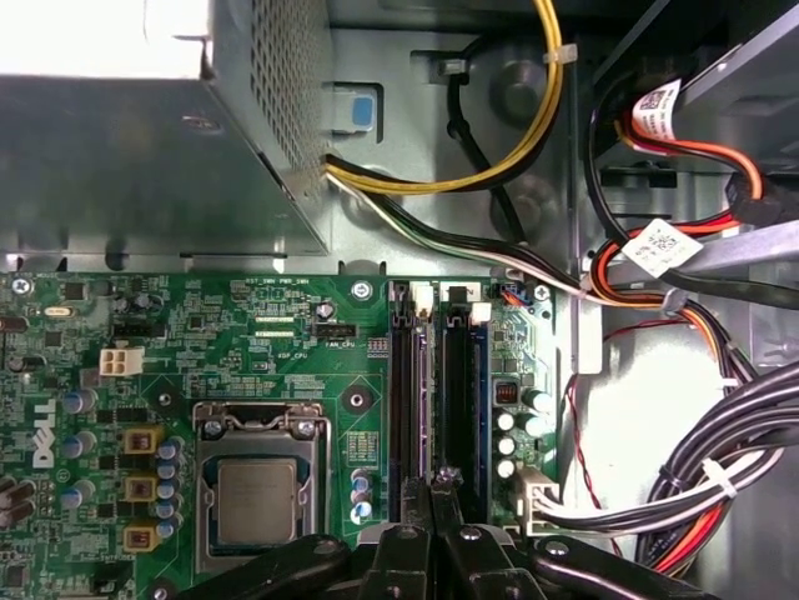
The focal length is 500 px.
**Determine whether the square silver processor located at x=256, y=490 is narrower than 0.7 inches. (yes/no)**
no

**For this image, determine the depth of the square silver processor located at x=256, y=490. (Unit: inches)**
approx. 7.4 inches

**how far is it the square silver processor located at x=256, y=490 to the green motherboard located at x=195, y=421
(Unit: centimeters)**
approx. 3.6 centimeters

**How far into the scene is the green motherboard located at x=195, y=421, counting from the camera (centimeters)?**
approx. 19.1 centimeters

